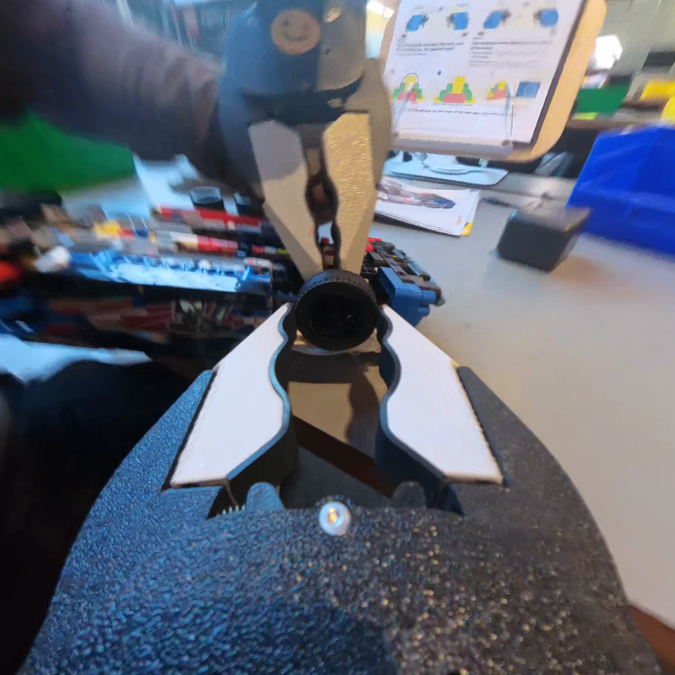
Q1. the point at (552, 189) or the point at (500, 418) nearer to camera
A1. Out of the point at (552, 189) and the point at (500, 418), closest to the camera is the point at (500, 418).

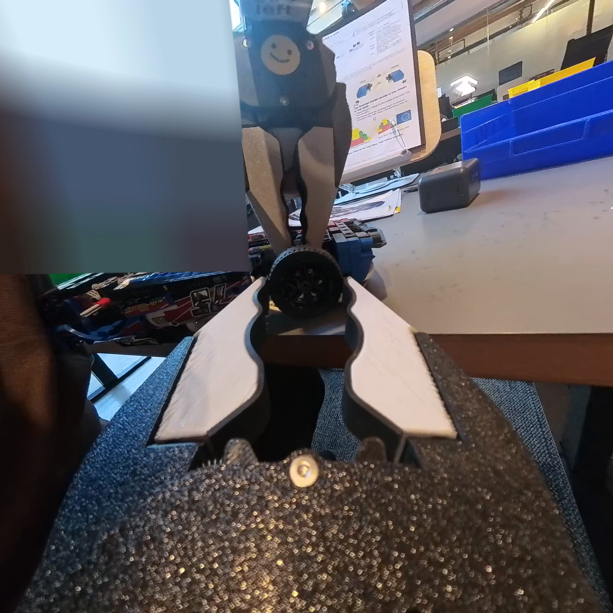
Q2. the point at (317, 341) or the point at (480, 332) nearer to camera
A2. Out of the point at (317, 341) and the point at (480, 332), closest to the camera is the point at (480, 332).

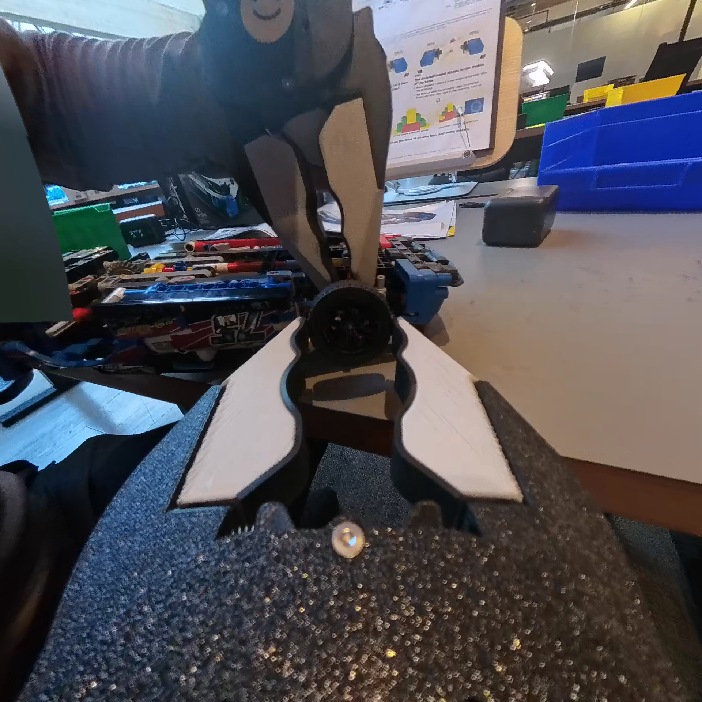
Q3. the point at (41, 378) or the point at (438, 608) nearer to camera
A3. Out of the point at (41, 378) and the point at (438, 608), closest to the camera is the point at (438, 608).

